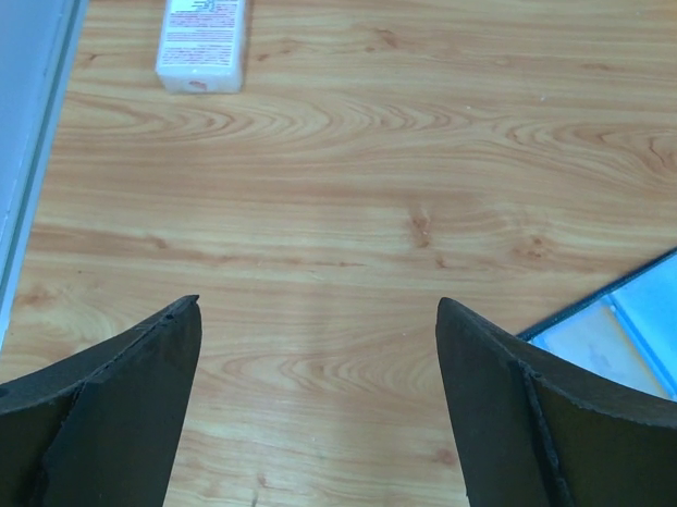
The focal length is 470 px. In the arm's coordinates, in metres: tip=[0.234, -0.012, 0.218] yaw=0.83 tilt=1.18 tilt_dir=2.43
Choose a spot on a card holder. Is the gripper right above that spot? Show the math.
Card holder: pixel (657, 332)
Going straight down, the gripper lands at: (335, 354)
Offset right in the image ≈ 0.233 m
Offset up in the image ≈ 0.015 m
Image right, in the arm's axes = (cos(yaw), sin(yaw)) = (cos(0.83), sin(0.83)) = (0.675, 0.738)
Image up, in the arm's axes = (-sin(yaw), cos(yaw)) = (-0.738, 0.675)
Move = offset right × image right + offset up × image up = 0.233 × (0.675, 0.738) + 0.015 × (-0.738, 0.675) = (0.146, 0.182) m
Goal = tip + move = (0.234, -0.012) + (0.146, 0.182) = (0.380, 0.170) m
Distance to move = √(0.146² + 0.182²) = 0.233 m
Lined up (within 0.02 m)? 0.233 ≥ 0.02, so no
